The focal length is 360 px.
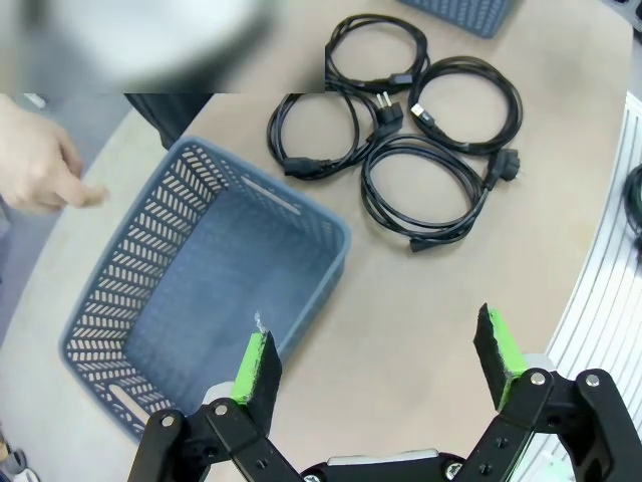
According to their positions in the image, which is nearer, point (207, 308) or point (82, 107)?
point (207, 308)

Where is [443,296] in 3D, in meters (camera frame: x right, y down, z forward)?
(0.147, 0.060, 0.424)

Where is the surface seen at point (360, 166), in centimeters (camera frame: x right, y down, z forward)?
(5.1, -10.7, 47.5)

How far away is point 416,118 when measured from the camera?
466mm

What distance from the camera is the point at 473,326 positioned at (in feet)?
1.348

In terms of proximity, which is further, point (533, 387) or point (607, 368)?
point (607, 368)

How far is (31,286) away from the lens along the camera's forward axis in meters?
1.587

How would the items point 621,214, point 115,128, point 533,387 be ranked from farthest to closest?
1. point 115,128
2. point 621,214
3. point 533,387

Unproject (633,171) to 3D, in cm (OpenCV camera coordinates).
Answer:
(63.3, -15.4, 53.4)

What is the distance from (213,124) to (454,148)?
355 millimetres

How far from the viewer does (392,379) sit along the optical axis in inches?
16.11

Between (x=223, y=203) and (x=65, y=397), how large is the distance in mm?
1715

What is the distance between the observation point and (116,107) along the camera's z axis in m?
1.753

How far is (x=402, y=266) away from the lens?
0.438 metres

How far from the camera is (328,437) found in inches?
15.79

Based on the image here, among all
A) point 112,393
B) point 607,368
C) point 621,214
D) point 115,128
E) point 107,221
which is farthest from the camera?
point 115,128

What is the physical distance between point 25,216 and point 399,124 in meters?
2.283

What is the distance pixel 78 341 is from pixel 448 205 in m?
0.496

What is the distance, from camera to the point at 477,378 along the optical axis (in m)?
0.397

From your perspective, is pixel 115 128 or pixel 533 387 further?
pixel 115 128

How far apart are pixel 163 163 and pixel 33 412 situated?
6.804 feet

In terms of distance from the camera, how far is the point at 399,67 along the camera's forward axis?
504 mm

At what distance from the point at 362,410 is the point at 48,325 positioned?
74.15 inches
